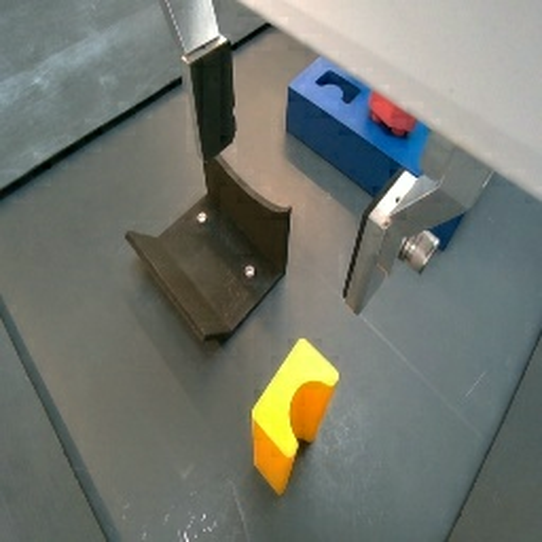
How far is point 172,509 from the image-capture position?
0.822ft

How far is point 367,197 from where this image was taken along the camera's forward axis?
0.39 meters

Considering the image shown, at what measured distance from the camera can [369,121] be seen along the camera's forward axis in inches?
14.76

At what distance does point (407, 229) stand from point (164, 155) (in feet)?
1.23

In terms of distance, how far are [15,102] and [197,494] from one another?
394 mm

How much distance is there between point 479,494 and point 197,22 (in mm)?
299

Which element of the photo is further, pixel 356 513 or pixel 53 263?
pixel 53 263

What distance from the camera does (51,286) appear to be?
1.100 feet

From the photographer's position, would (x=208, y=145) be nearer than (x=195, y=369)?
Yes

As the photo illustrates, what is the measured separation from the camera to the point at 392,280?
34.2 centimetres

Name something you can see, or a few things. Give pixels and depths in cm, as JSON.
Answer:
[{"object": "fixture", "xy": [212, 259], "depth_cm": 34.4}, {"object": "board", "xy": [333, 140], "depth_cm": 39.5}]

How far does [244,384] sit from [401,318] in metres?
0.16

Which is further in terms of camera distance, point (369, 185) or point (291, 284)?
point (369, 185)

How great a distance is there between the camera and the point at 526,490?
9.08 inches

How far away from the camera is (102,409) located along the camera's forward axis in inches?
11.13

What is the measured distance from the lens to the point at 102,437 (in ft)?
0.90

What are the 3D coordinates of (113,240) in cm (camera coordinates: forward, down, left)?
(36.2, -2.5, 16.7)

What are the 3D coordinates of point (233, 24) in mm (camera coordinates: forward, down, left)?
(523, -295, 49)
